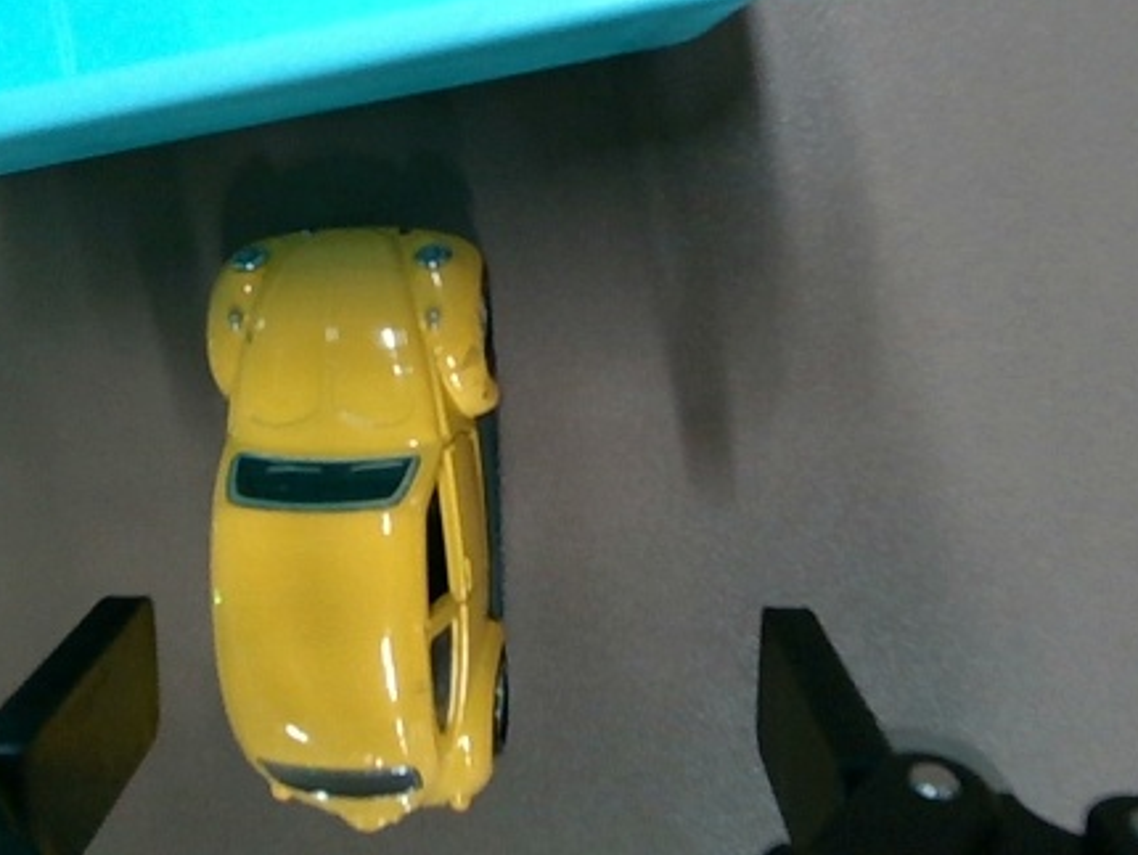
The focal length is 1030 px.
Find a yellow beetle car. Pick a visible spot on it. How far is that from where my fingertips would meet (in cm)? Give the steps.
Where the fingertips would meet: pixel (460, 663), depth: about 16.4 cm
Yellow beetle car: pixel (353, 514), depth: about 15.7 cm
Forward = object depth - fingertip depth = 15.7 - 16.4 = -0.7 cm
Right of the fingertips: about -1.6 cm
Down from the fingertips: about -2.6 cm
Distance = sqrt(forward^2 + right^2 + down^2) = sqrt((-0.7)^2 + (-1.6)^2 + (-2.6)^2) = 3.1 cm
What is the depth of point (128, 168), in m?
0.195
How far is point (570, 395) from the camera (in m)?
0.189
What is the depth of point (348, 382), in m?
0.164
